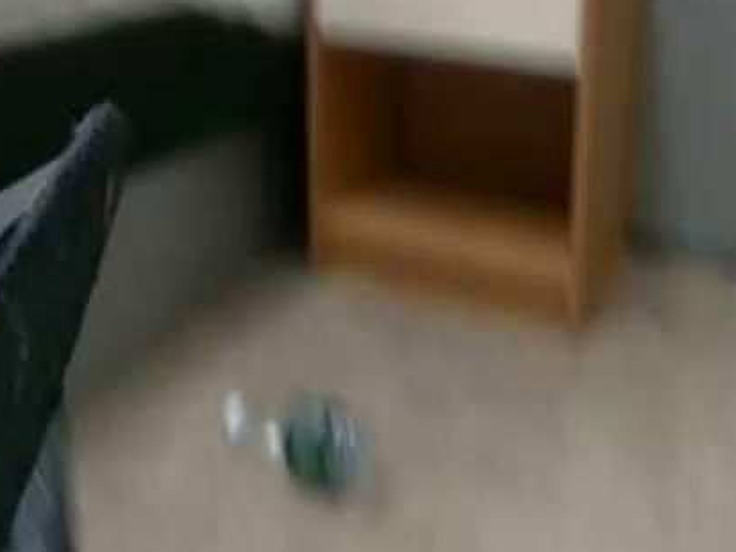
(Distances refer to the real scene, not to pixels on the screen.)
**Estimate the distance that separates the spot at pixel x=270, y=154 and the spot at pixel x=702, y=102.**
61.0 centimeters.

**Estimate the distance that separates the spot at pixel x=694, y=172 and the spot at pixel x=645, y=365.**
31.9 centimeters.

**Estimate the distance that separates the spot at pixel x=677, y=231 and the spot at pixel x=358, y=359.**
53.1 centimeters.

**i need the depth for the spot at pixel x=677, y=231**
125.1 centimeters.

